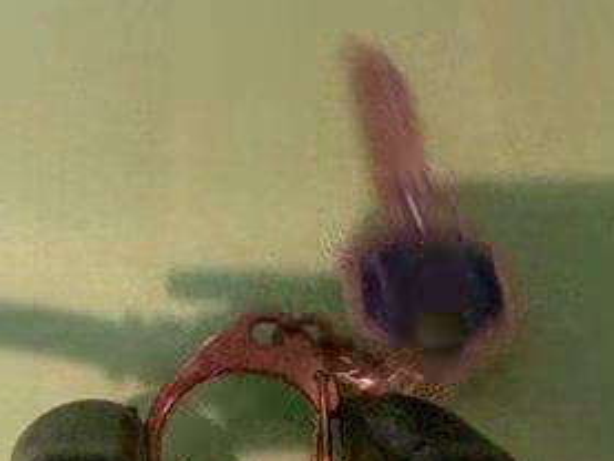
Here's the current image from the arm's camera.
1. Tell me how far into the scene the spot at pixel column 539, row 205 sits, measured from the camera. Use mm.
120 mm.
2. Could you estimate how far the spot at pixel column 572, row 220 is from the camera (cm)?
It's about 11.9 cm away.
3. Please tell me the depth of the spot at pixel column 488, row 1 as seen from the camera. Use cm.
The camera is 13.0 cm from the spot at pixel column 488, row 1.
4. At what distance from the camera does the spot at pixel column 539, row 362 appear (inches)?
Its depth is about 4.4 in.
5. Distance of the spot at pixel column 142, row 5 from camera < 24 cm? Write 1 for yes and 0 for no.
1
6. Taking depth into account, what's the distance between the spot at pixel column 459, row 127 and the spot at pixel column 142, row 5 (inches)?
I'd say 1.9 in.
